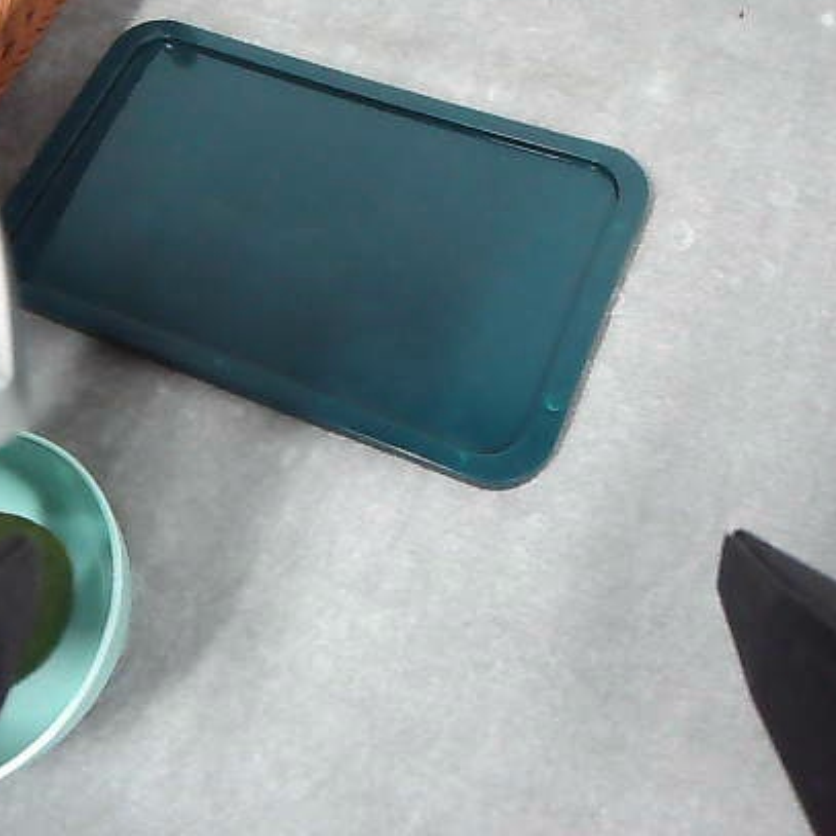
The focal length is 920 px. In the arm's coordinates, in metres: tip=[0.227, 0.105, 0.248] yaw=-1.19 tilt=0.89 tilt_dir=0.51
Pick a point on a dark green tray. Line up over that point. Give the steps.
Dark green tray: at (319, 239)
Going straight down, the gripper lands at: (475, 747)
Error right in the image ≈ -0.059 m
Error up in the image ≈ 0.206 m
Image right, in the arm's axes = (cos(yaw), sin(yaw)) = (cos(-1.19), sin(-1.19)) = (0.372, -0.928)
Image up, in the arm's axes = (-sin(yaw), cos(yaw)) = (0.928, 0.372)
Move = error right · image right + error up · image up = -0.059 · (0.372, -0.928) + 0.206 · (0.928, 0.372) = (0.169, 0.131) m
New position = tip + move = (0.227, 0.105) + (0.169, 0.131) = (0.396, 0.236) m
Distance to move = √(0.169² + 0.131²) = 0.214 m
Lined up before moving (within 0.02 m)? 0.214 ≥ 0.02, so no
